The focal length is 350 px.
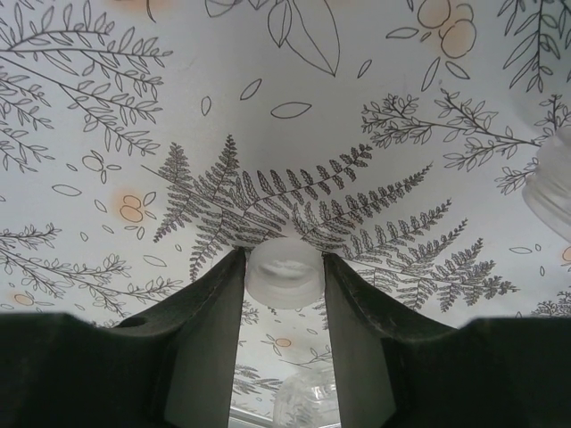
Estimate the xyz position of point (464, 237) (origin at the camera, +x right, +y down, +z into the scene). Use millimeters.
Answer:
(70, 10, 138)

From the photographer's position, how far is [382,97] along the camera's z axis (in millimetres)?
105

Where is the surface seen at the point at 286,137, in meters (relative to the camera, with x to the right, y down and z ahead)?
(0.000, -0.025, 0.115)

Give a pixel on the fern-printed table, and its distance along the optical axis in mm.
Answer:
(294, 107), 109 mm

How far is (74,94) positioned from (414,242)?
5.20 inches

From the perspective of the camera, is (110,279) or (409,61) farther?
(110,279)

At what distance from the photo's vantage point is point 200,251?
0.150 metres

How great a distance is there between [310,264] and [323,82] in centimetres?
7.3

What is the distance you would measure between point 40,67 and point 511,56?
5.38 inches

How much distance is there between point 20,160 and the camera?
0.125 meters

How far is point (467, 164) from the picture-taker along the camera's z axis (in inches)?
4.65

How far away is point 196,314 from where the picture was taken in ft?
0.262

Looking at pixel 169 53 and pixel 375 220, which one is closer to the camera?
pixel 169 53

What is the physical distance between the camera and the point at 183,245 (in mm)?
148

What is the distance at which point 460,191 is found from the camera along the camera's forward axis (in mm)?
125

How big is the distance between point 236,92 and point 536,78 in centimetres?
8.7

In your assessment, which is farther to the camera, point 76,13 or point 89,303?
point 89,303

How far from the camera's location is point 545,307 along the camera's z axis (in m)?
0.163
